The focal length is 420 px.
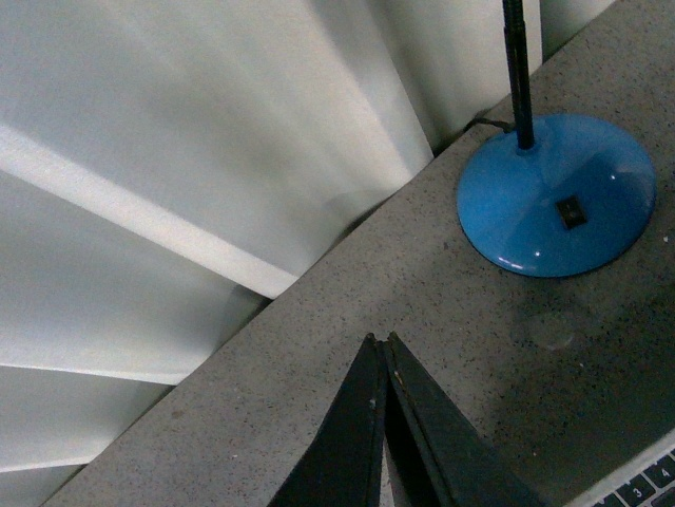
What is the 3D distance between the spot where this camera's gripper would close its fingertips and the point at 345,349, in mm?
270

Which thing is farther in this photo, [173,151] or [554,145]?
[554,145]

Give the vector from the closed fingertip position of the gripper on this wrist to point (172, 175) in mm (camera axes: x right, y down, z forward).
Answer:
(-114, -75, 167)

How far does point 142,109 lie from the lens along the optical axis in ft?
0.795

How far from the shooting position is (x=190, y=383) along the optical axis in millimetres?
431

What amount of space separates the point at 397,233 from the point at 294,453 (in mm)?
210

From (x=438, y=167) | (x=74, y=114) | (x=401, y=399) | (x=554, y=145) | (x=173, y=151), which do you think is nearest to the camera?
(x=401, y=399)

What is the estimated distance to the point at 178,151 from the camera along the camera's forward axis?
0.879 ft

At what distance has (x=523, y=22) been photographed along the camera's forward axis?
232 mm

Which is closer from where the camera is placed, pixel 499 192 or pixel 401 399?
pixel 401 399

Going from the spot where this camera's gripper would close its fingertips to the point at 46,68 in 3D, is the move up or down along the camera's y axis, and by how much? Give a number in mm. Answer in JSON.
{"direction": "up", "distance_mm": 113}

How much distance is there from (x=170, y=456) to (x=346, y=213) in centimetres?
29.4

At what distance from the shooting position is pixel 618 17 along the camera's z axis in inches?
14.60

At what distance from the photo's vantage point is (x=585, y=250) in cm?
29.8

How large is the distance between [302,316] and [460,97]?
25.1 centimetres

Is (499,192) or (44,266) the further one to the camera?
(499,192)

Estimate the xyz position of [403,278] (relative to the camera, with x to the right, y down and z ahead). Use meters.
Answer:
(0.058, 0.016, 0.366)

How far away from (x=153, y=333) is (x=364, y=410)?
0.345 metres

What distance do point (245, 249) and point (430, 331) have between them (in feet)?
0.534

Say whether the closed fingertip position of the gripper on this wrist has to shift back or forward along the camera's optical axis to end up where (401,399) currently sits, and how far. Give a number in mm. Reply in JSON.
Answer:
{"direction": "back", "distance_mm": 24}

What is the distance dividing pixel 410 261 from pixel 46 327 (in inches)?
11.27

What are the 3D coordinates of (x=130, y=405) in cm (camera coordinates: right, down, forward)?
(-22.6, 15.8, 45.6)

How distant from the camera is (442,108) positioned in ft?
1.311

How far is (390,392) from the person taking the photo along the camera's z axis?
0.271 ft

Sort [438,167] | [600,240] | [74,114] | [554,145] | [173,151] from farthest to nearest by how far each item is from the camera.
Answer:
[438,167]
[554,145]
[600,240]
[173,151]
[74,114]

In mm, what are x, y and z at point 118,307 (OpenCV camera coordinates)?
(-175, 38, 335)

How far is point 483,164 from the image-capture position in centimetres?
35.5
